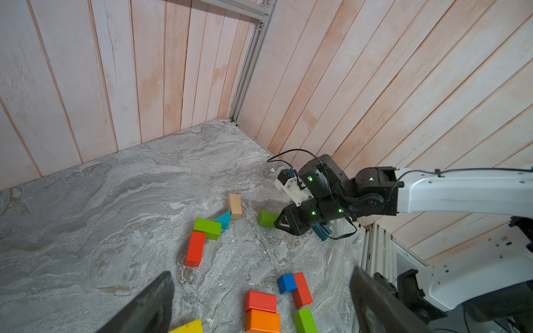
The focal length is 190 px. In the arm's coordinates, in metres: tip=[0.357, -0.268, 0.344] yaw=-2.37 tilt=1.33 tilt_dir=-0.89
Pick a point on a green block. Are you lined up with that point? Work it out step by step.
Green block: at (267, 218)
Spot straight below the gripper: below the image
Error right in the image ≈ 0.130 m
Error up in the image ≈ 0.264 m
Image right, in the arm's axes = (cos(yaw), sin(yaw)) = (cos(-2.37), sin(-2.37)) = (-0.717, -0.697)
Image up, in the arm's axes = (-sin(yaw), cos(yaw)) = (0.697, -0.717)
Move = error right × image right + error up × image up = 0.130 × (-0.717, -0.697) + 0.264 × (0.697, -0.717) = (0.091, -0.280) m
New position = tip + move = (0.357, -0.268) + (0.091, -0.280) = (0.448, -0.548) m
Length of the move = √(0.091² + (-0.280)²) = 0.294 m
Lined up (within 0.02 m)? 0.294 ≥ 0.02, so no
